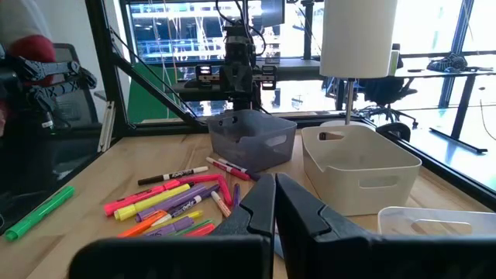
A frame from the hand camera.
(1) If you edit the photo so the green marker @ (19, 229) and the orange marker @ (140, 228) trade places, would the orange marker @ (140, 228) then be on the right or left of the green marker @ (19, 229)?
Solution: left
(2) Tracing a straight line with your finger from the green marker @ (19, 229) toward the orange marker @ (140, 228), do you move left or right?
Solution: right
